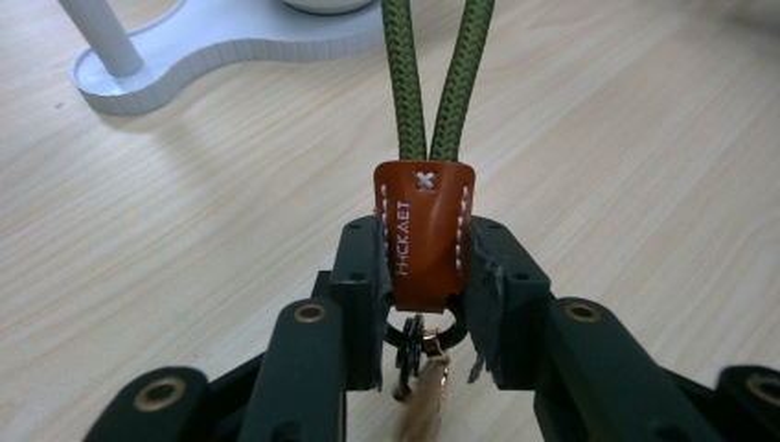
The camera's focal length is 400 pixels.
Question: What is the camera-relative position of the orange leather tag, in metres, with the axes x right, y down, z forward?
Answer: (0.008, -0.008, 0.096)

